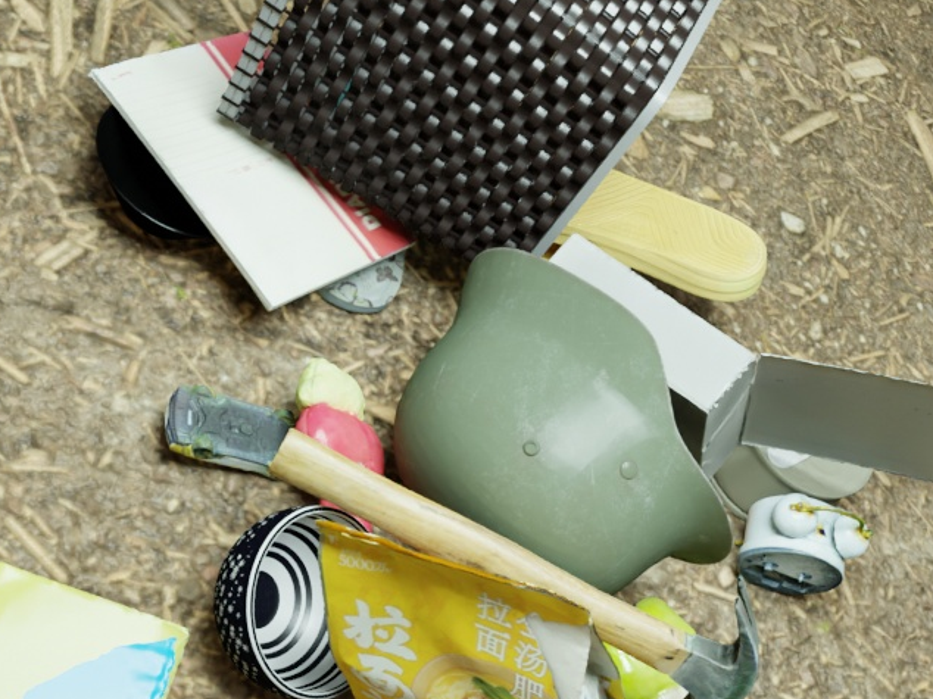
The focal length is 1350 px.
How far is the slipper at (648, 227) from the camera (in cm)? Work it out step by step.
Edges: (583, 203), (766, 274)
Physical size parallel to the image plane ~ 16.3 cm
Size in pixels = sqrt((766 - 583)**2 + (274 - 203)**2) = 196 px
Distance = focal length * physical size / size in pixels = 1350 * 16.3 / 196 = 112.3 cm
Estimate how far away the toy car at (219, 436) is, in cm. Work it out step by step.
Edges: (165, 414), (280, 448)
Physical size parallel to the image plane ~ 8.1 cm
Size in pixels = sqrt((280 - 165)**2 + (448 - 414)**2) = 120 px
Distance = focal length * physical size / size in pixels = 1350 * 8.1 / 120 = 91.1 cm
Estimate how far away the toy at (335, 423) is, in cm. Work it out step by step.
Edges: (311, 360), (379, 475)
Physical size parallel to the image plane ~ 9.1 cm
Size in pixels = sqrt((379 - 311)**2 + (475 - 360)**2) = 134 px
Distance = focal length * physical size / size in pixels = 1350 * 9.1 / 134 = 91.7 cm
